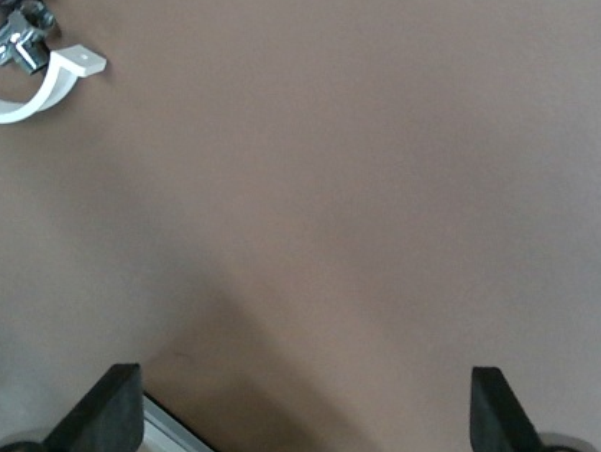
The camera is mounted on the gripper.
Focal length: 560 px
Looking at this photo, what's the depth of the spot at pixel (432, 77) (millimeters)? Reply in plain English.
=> Looking through the camera, the spot at pixel (432, 77) is about 318 mm away.
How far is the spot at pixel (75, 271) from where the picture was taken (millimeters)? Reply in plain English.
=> Seen from the camera, the spot at pixel (75, 271) lies at a depth of 508 mm.
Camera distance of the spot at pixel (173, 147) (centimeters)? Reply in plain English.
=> The spot at pixel (173, 147) appears at a camera distance of 40.4 cm.
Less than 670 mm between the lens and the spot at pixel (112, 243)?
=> yes
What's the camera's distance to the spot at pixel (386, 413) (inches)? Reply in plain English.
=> The spot at pixel (386, 413) has a depth from the camera of 18.9 in.
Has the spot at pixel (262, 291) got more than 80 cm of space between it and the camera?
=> no
